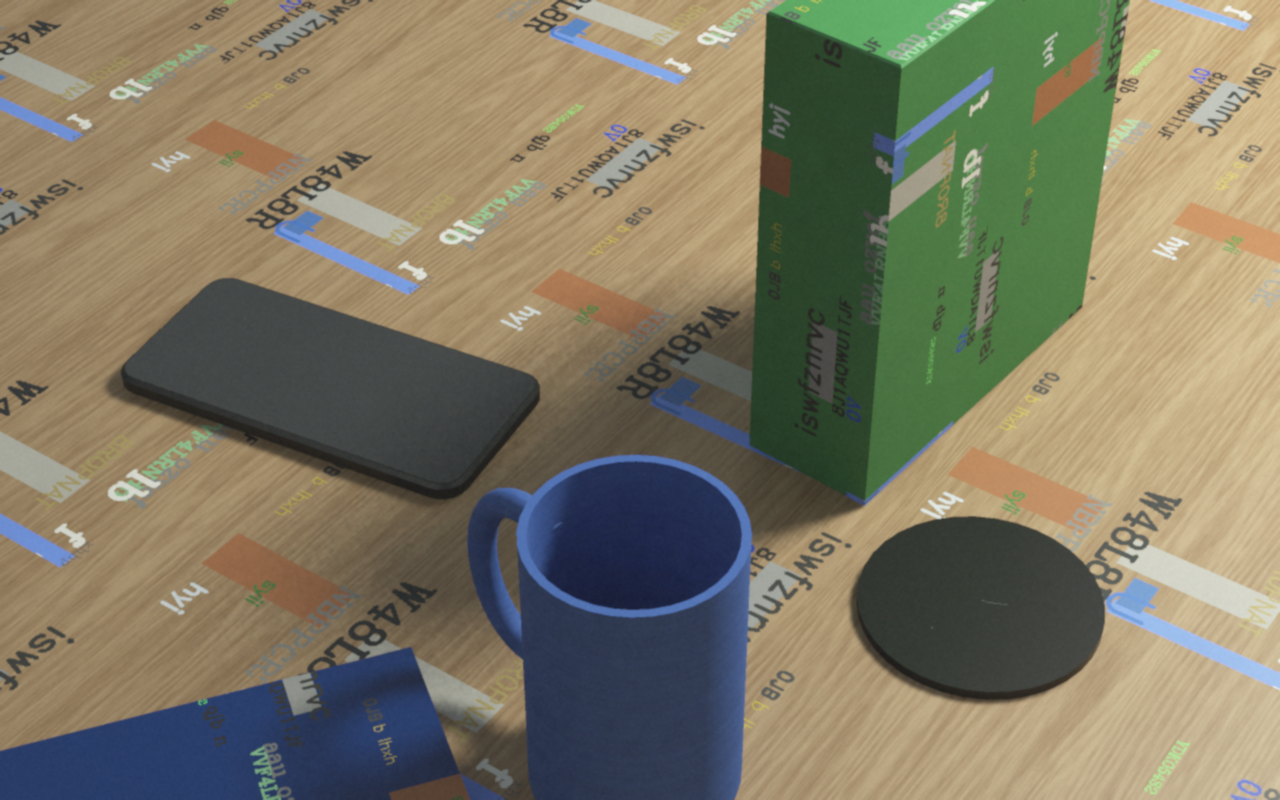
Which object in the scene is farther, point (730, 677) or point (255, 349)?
point (255, 349)

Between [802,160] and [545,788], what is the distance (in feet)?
0.76

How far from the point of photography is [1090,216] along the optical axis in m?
0.93

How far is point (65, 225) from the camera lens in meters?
1.01

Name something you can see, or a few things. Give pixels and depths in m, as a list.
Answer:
- coaster (980, 607): 0.825 m
- mug (621, 667): 0.690 m

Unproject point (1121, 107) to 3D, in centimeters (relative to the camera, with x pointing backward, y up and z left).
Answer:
(-108.2, 13.8, -22.7)

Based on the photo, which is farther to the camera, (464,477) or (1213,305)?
(1213,305)

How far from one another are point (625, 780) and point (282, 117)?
46.3cm

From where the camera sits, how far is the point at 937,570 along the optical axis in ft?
2.75

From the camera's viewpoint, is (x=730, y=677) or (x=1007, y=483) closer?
(x=730, y=677)

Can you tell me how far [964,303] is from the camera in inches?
34.06

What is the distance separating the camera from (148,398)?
3.011 feet

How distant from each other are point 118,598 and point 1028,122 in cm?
37.4

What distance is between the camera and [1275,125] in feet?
3.51

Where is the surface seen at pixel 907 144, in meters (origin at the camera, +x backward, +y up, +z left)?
(-0.772, 0.086, -0.090)

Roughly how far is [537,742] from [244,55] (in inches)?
19.53

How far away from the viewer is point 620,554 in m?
0.76

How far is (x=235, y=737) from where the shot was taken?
2.517 feet
